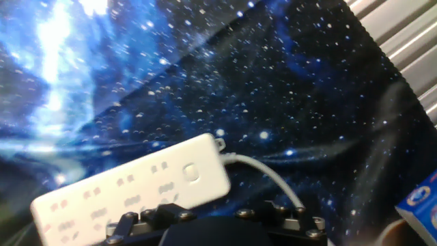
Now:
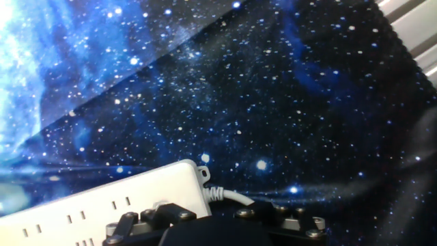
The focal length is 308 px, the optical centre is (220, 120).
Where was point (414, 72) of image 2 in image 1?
[379, 56]
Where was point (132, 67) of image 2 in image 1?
[162, 66]
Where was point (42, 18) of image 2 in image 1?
[92, 33]
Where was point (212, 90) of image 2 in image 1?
[223, 80]
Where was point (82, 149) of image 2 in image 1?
[125, 131]
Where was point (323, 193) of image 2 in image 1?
[312, 154]
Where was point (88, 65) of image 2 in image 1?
[128, 66]
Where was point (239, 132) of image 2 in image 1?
[246, 110]
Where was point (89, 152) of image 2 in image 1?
[131, 133]
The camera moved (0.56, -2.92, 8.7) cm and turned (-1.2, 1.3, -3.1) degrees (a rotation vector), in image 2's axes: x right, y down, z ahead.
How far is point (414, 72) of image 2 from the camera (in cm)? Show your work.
Same point in image 1: (379, 56)
Lens distortion: small
With the camera's turn undone = (379, 56) rotated by (1.2, -1.3, 3.1) degrees = (374, 58)
Disparity in x = 374 - 414 = -40 px
Pixels from centre = 374 - 220 = 154 px
Depth = (focal length * move right - pixels from centre * move ahead) / disparity = (308 * 0.56 - 154 * 8.7) / (-40) = (172.48 - 1339.8) / (-40) = -1167.32 / (-40) = 29.2 cm
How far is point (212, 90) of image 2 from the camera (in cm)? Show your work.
Same point in image 1: (223, 80)
Lens distortion: small
With the camera's turn undone = (223, 80) rotated by (1.2, -1.3, 3.1) degrees = (218, 73)
Disparity in y = 73 - 90 = -17 px
Pixels from centre = 73 - 120 = -47 px
Depth = (focal length * move down - pixels from centre * move ahead) / disparity = (308 * (-2.92) - (-47) * 8.7) / (-17) = (-899.36 - (-408.9)) / (-17) = -490.46 / (-17) = 28.9 cm
